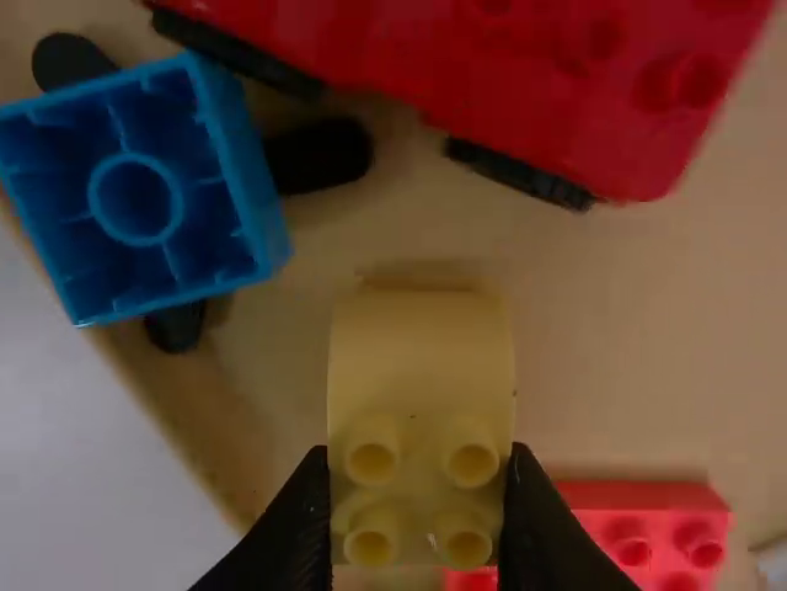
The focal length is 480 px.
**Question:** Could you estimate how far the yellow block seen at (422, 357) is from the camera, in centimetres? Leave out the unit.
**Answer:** 8.0

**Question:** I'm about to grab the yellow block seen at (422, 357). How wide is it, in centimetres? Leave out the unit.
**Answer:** 3.1

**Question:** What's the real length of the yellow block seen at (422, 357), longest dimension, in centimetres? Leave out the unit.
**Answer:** 5.6

